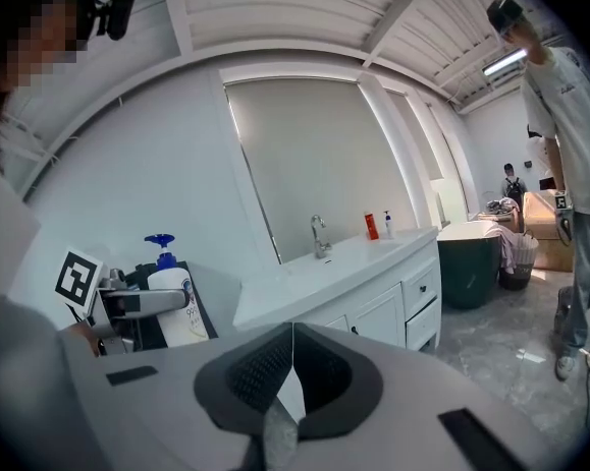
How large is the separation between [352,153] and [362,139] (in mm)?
243

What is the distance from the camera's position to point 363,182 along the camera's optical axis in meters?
1.265

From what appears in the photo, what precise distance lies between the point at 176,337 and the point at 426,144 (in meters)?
2.854

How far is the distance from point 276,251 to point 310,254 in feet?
0.769

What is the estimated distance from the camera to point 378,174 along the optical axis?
131.8cm

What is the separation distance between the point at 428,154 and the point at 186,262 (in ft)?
9.514

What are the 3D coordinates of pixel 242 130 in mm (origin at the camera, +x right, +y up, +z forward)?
(-418, 830, 1057)

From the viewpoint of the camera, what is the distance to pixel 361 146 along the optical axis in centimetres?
129.9

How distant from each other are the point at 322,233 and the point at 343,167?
61.7cm

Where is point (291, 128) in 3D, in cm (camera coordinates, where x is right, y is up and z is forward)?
(-2.8, 89.7, 115.0)

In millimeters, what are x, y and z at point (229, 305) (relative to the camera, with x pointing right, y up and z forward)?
(-391, -417, 830)

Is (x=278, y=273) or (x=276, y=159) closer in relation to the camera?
(x=278, y=273)

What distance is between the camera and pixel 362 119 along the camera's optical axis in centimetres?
134.5

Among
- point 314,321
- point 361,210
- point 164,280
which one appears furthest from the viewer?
point 361,210

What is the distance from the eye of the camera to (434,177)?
1593 mm

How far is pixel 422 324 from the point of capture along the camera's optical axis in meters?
0.569

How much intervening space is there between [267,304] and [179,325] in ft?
1.063

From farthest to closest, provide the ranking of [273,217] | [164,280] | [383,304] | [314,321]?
[273,217], [383,304], [314,321], [164,280]

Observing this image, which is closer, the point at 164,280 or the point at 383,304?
the point at 164,280

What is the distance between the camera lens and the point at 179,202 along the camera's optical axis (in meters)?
0.796

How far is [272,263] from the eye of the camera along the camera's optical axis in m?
0.905

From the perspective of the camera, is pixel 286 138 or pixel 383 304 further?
pixel 286 138

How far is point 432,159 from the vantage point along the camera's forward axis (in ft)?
5.270
